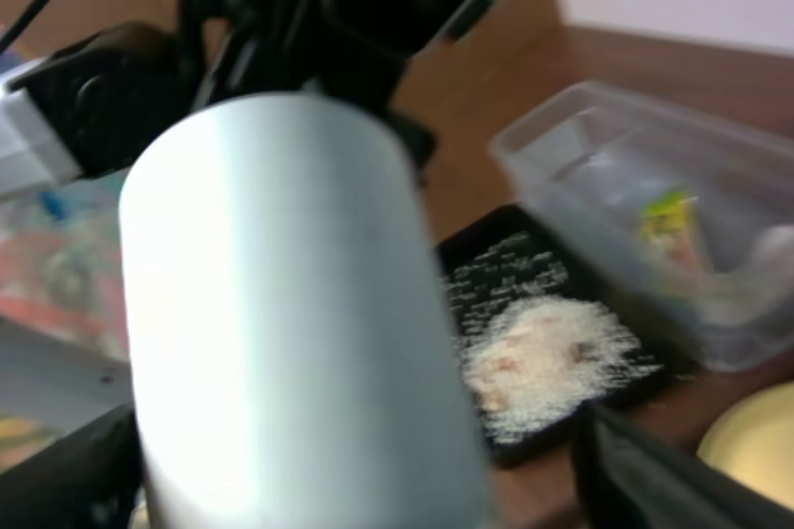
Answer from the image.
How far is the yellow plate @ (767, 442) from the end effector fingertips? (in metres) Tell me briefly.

I'd put it at 0.371m.

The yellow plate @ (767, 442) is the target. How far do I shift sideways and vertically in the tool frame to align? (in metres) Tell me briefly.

It's 0.280m to the right and 0.170m down.

